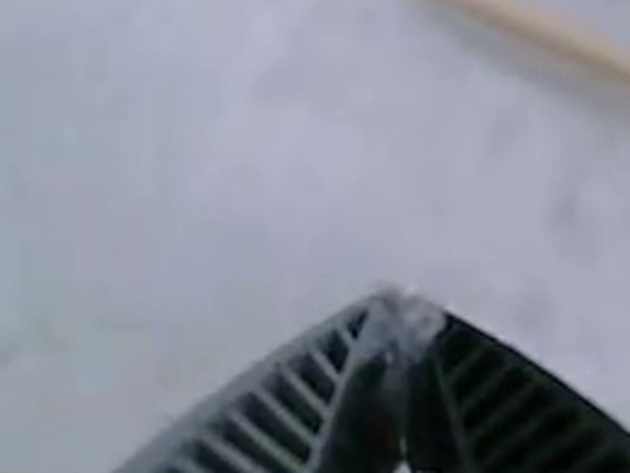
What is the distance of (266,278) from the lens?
166 millimetres

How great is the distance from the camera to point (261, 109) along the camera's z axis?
0.173 meters

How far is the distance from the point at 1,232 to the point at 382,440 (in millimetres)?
86

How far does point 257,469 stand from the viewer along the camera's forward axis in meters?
0.102

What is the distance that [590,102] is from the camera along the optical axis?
160 mm

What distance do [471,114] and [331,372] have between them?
0.062 m

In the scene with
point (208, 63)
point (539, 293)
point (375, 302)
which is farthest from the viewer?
point (208, 63)

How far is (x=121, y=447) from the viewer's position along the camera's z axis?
16.4 cm

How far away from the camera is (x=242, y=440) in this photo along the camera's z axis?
106 millimetres

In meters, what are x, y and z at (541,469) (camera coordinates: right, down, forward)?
(0.021, 0.021, 0.101)

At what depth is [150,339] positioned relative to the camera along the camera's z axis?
0.168m

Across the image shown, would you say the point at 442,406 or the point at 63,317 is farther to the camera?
the point at 63,317

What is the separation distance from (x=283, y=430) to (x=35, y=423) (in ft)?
0.238

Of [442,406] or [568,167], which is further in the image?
[568,167]

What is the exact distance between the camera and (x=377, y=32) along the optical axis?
172 mm

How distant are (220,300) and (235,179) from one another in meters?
0.019

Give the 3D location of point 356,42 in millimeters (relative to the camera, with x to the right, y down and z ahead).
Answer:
(6, -31, 173)

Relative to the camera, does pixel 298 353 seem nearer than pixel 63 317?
Yes

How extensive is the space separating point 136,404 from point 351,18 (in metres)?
0.067

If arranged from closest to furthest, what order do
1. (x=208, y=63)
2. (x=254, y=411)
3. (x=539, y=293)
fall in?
(x=254, y=411) < (x=539, y=293) < (x=208, y=63)

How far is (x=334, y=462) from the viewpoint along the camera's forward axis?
10.4 cm

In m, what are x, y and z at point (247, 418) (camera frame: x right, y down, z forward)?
(-0.006, 0.017, 0.109)
